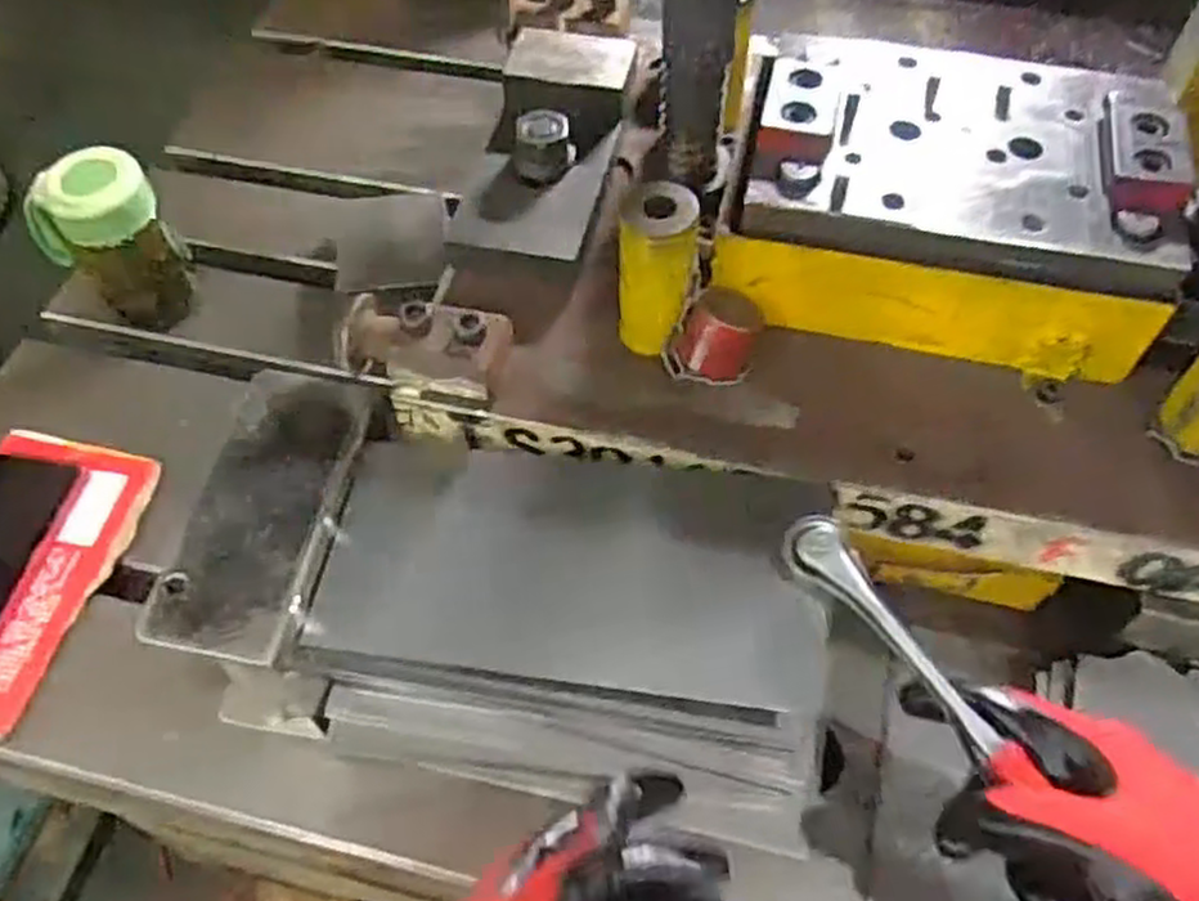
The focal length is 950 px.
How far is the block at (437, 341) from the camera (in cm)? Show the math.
Edges: (341, 330), (504, 361)
Physical size ≈ 9.1 cm
Size in the image = sqrt((504 - 341)^2 + (361 - 330)^2) = 166 px
Distance = focal length * physical size / size in the image = 950 * 9.1 / 166 = 52.1 cm
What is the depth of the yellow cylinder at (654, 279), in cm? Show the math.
Edges: (661, 179), (650, 356)
Physical size ≈ 9.5 cm
Size in the image = sqrt((661 - 650)^2 + (356 - 179)^2) = 177 px
Distance = focal length * physical size / size in the image = 950 * 9.5 / 177 = 51.0 cm
